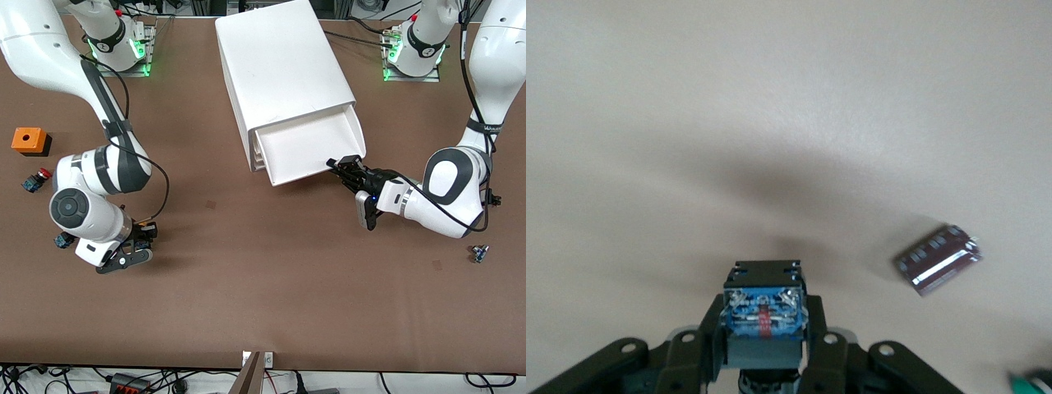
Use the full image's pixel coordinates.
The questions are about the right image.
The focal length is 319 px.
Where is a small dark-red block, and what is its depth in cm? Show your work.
Pixel: (937, 257)
Endpoints: (904, 278), (971, 236)
Apparent span = sqrt((971 - 904)^2 + (278 - 236)^2) = 79 px
Physical span: about 5.4 cm
Distance from the camera = focal length * physical span / apparent span = 319 * 5.4 / 79 = 21.8 cm
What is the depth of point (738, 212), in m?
0.245
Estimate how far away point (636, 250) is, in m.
0.253
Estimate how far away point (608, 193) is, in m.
0.246
